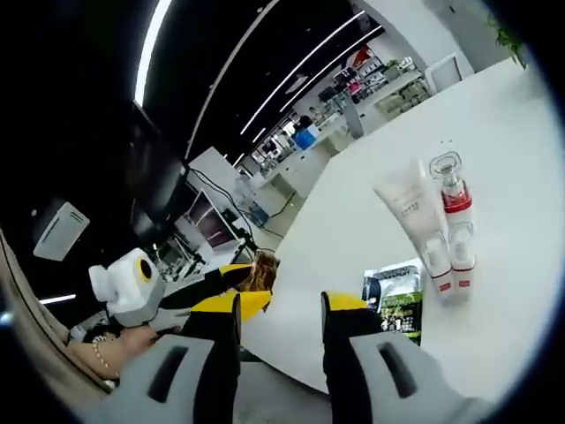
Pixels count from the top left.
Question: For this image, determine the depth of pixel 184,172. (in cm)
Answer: 49.4 cm.

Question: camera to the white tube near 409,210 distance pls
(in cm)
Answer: 16.1 cm.

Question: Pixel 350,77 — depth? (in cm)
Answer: 348.9 cm.

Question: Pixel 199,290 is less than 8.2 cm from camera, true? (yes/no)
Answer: No.

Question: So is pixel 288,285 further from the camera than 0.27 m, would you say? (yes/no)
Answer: Yes.

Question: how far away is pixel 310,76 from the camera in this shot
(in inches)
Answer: 174.6 in.

